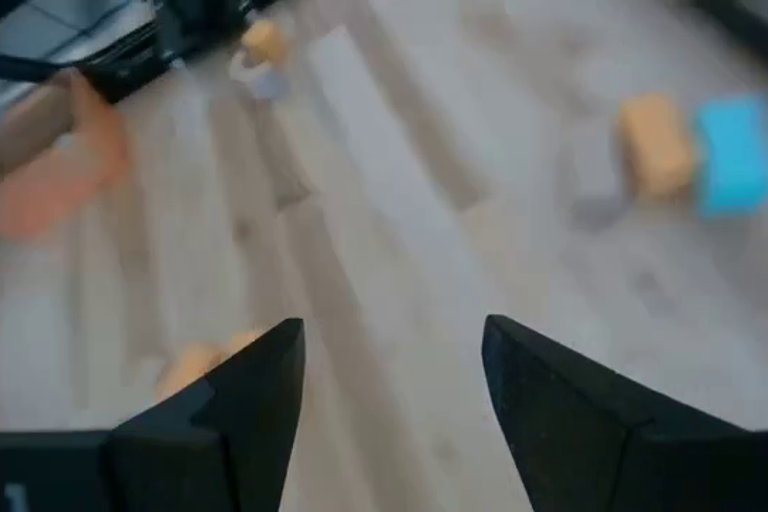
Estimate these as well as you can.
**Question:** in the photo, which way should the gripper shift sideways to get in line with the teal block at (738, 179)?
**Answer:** Right

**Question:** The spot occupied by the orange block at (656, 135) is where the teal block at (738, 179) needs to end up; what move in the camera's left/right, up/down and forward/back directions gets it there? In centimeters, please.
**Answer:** Left: 2.9 centimetres, then up: 3.2 centimetres, then forward: 2.7 centimetres

